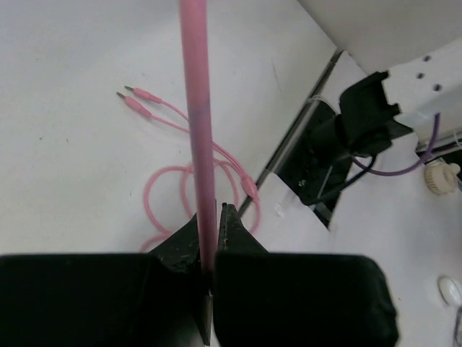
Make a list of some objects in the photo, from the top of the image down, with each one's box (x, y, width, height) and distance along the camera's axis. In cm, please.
beige plastic knob: [425, 162, 36, 33], 60.5 cm
white round button: [438, 276, 24, 31], 52.4 cm

